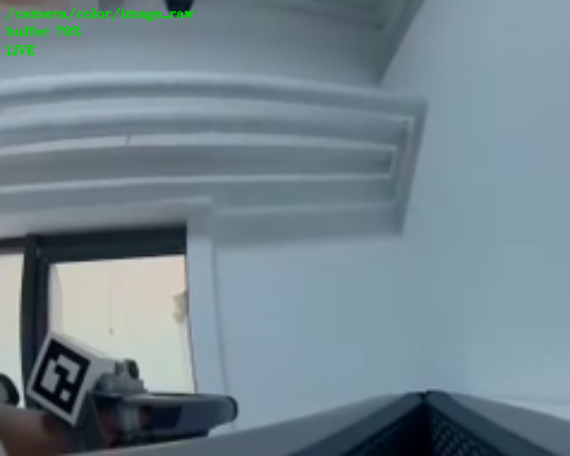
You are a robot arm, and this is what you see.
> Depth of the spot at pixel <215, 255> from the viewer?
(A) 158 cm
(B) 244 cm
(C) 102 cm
(A) 158 cm
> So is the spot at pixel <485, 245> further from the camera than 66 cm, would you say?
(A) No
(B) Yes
(B) Yes
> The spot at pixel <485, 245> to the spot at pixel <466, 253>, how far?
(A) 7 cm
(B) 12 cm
(B) 12 cm
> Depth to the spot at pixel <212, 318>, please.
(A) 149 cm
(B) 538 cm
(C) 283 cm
(A) 149 cm
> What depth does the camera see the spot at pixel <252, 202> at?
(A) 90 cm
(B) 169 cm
(B) 169 cm
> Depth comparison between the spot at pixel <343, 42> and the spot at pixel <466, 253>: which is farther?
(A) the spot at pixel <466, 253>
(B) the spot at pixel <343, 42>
(B) the spot at pixel <343, 42>
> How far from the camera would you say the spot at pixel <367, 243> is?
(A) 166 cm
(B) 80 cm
(A) 166 cm
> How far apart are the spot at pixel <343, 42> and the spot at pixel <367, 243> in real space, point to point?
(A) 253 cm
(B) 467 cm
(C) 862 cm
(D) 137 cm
(D) 137 cm
